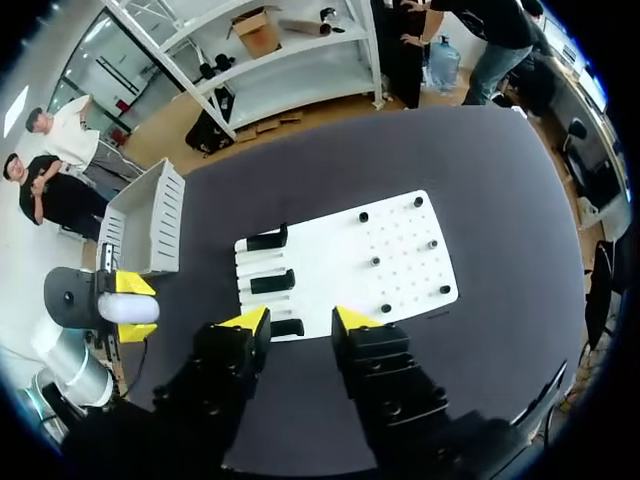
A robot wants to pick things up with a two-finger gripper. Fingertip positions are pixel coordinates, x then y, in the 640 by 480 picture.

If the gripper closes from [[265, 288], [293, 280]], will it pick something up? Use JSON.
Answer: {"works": false, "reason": "too_narrow"}

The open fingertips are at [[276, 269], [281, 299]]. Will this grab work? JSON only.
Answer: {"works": true}

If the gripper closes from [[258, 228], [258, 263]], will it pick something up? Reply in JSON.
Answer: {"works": true}

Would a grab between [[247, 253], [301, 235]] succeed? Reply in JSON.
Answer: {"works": true}

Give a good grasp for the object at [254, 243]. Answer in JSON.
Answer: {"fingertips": [[270, 229], [274, 256]]}

